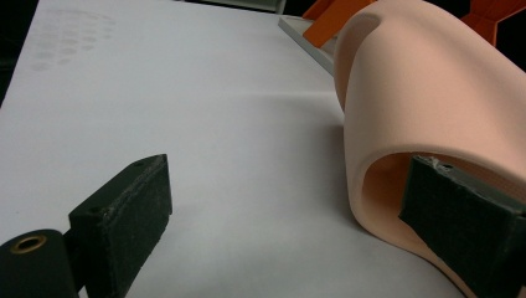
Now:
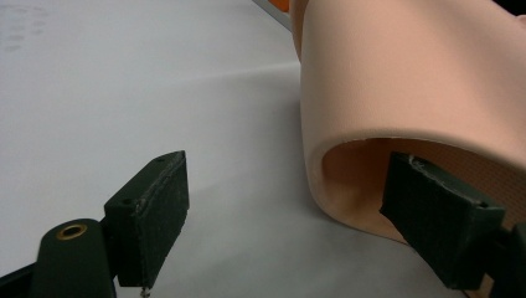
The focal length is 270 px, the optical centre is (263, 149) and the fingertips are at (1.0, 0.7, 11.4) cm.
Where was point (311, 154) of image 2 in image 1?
[360, 162]
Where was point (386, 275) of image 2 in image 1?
[405, 284]
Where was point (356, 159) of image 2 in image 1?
[395, 175]
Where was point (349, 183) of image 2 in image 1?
[384, 199]
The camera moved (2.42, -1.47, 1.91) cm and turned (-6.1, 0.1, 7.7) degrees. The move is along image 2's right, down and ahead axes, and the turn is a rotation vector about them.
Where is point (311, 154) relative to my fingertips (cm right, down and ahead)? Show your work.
Match in image 1: (360, 162)
Lens distortion: small
With the camera's turn undone = (360, 162) rotated by (6.1, -0.1, -7.7) degrees = (359, 120)
Shift in x = 359 - 311 = 48 px
Pixels from centre = 359 - 263 = 96 px
Depth = (focal length * move right - pixels from centre * move ahead) / shift = (270 * 2.42 - 96 * 1.91) / 48 = (653.4 - 183.36) / 48 = 470.04 / 48 = 9.8 cm
Right of the camera = (x - centre x) * depth / focal length = (311 - 263) * 9.8 / 270 = 1.7 cm
Down from the camera = (y - centre y) * depth / focal length = (154 - 149) * 9.8 / 270 = 0.2 cm
From the fingertips = (right, down, depth) - fingertips = (1.7, 0.2, 9.8) - (1.0, 0.7, 11.4) = (0.7, -0.5, -1.6) cm
Between the fingers? yes
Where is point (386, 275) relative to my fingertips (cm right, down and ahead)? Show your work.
Match in image 1: (405, 284)
Lens distortion: small
With the camera's turn undone = (405, 284) rotated by (6.1, -0.1, -7.7) degrees = (413, 231)
Shift in y = 231 - 275 = -44 px
Pixels from centre = 231 - 149 = 82 px
Depth = (focal length * move down - pixels from centre * move ahead) / shift = (270 * (-1.47) - 82 * 1.91) / (-44) = (-396.9 - 156.62) / (-44) = -553.52 / (-44) = 12.6 cm
Right of the camera = (x - centre x) * depth / focal length = (386 - 263) * 12.6 / 270 = 5.7 cm
Down from the camera = (y - centre y) * depth / focal length = (275 - 149) * 12.6 / 270 = 5.9 cm
From the fingertips = (right, down, depth) - fingertips = (5.7, 5.9, 12.6) - (1.0, 0.7, 11.4) = (4.7, 5.2, 1.2) cm
Between the fingers? no
